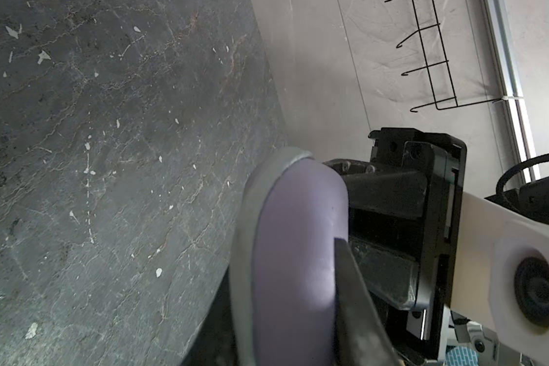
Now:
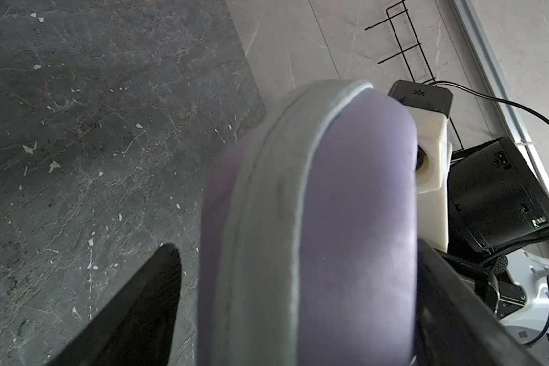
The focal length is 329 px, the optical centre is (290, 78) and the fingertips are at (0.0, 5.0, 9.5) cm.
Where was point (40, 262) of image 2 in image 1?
[32, 160]
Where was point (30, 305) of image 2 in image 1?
[23, 204]
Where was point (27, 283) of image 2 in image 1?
[18, 181]
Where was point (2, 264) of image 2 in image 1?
out of view
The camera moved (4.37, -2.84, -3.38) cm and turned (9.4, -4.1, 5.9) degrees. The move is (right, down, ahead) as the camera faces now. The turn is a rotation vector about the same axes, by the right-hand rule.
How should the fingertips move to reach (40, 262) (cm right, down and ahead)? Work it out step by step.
In image 1: (32, 160)
Lens distortion: small
Without the rotation = (32, 160) rotated by (-9.4, 4.1, -5.9) degrees = (66, 240)
Parallax in x = 66 - 40 = 26 px
Pixels from centre = 66 - 290 = -224 px
Depth = (focal length * move right - pixels from centre * move ahead) / parallax = (329 * 4.37 - (-224) * (-3.38)) / 26 = (1437.73 - 757.12) / 26 = 680.61 / 26 = 26.2 cm
Right of the camera ~ -20.0 cm
Down from the camera ~ 13.8 cm
From the fingertips = (right, down, depth) - fingertips = (-20.0, 13.8, 26.2) - (0.0, 5.0, 9.5) = (-20.0, 8.8, 16.7) cm
Between the fingers? no
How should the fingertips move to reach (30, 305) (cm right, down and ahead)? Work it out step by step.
In image 1: (23, 204)
Lens distortion: small
Without the rotation = (23, 204) rotated by (-9.4, 4.1, -5.9) degrees = (57, 289)
Parallax in x = 57 - 30 = 27 px
Pixels from centre = 57 - 290 = -233 px
Depth = (focal length * move right - pixels from centre * move ahead) / parallax = (329 * 4.37 - (-233) * (-3.38)) / 27 = (1437.73 - 787.54) / 27 = 650.19 / 27 = 24.1 cm
Right of the camera ~ -19.1 cm
Down from the camera ~ 15.7 cm
From the fingertips = (right, down, depth) - fingertips = (-19.1, 15.7, 24.1) - (0.0, 5.0, 9.5) = (-19.1, 10.7, 14.6) cm
Between the fingers? no
